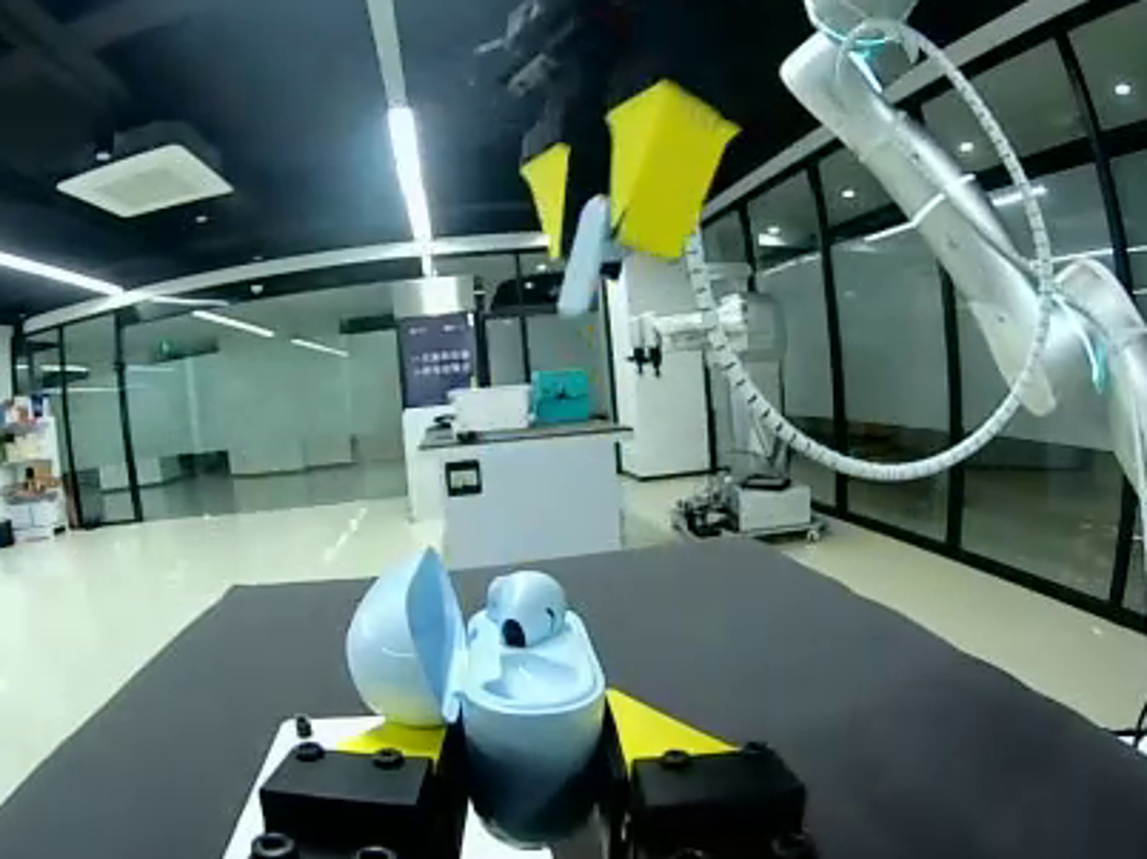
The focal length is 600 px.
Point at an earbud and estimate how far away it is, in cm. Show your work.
Pixel: (526, 603)
Opposite edges: (492, 624), (561, 589)
Size in pixels = sqrt((561 - 492)^2 + (624 - 589)^2) = 77 px
Real size ≈ 1.5 cm
Depth = focal length * real size / size in pixels = 600 * 1.5 / 77 = 11.7 cm
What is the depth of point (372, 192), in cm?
390.7
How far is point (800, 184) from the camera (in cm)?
334.0
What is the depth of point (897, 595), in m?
2.17
